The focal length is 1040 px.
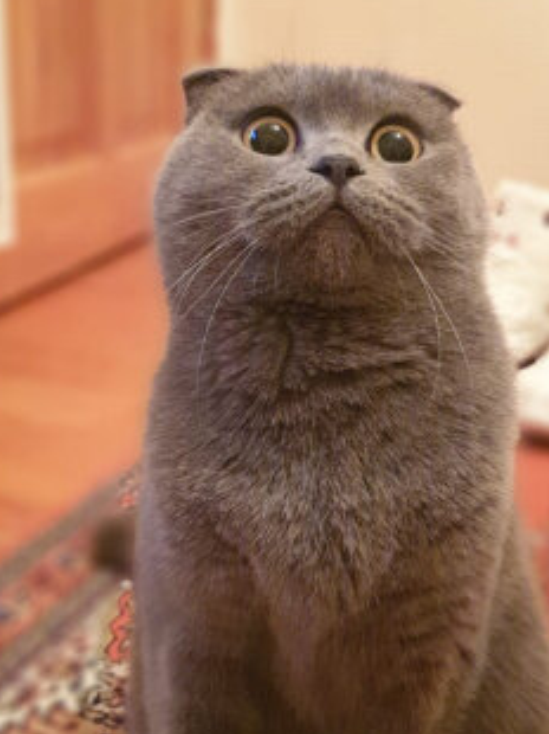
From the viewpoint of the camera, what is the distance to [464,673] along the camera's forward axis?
45 cm

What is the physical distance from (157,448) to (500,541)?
15 centimetres

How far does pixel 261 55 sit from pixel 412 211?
152mm

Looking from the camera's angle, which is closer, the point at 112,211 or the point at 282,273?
the point at 282,273

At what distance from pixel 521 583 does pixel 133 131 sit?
171 centimetres

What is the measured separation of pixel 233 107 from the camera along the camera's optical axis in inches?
16.0

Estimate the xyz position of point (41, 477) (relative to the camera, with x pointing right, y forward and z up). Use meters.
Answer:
(-0.31, 1.36, -0.14)

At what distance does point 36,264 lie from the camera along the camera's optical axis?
1987mm

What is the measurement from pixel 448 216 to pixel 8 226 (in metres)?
1.17

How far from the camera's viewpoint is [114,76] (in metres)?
2.12

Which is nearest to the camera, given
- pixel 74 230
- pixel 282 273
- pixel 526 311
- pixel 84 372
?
pixel 282 273

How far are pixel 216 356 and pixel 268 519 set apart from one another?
0.07m

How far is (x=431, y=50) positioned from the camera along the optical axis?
0.53 m

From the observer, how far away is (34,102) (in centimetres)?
199

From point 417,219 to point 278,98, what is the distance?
7cm

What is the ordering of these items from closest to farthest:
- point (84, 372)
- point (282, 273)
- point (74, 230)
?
point (282, 273), point (84, 372), point (74, 230)

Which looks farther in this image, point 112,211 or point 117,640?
point 112,211

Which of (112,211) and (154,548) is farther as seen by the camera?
(112,211)

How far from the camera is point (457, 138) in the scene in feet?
1.35

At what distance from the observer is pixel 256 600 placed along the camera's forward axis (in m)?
0.42

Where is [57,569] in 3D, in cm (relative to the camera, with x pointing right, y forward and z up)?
(-24, 114, -22)

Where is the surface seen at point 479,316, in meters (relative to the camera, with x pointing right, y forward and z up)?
(0.08, 0.42, 0.02)

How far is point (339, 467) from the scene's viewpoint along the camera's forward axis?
1.33 ft
